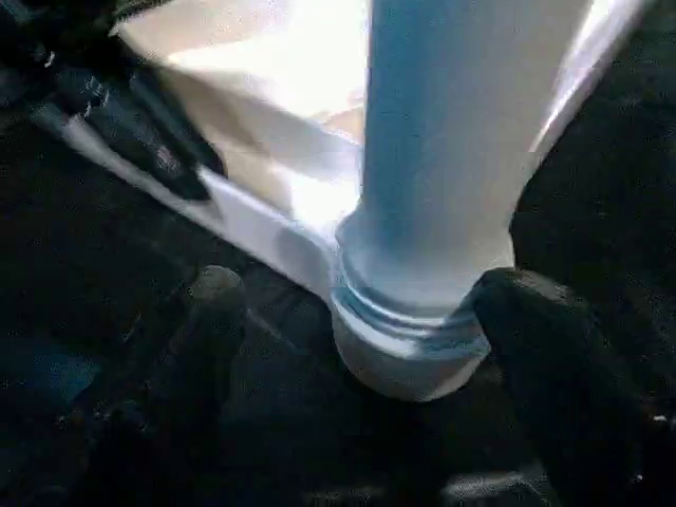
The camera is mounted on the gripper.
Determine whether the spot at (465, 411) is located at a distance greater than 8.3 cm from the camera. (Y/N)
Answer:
Y.
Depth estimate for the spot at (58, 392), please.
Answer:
5.9 in.
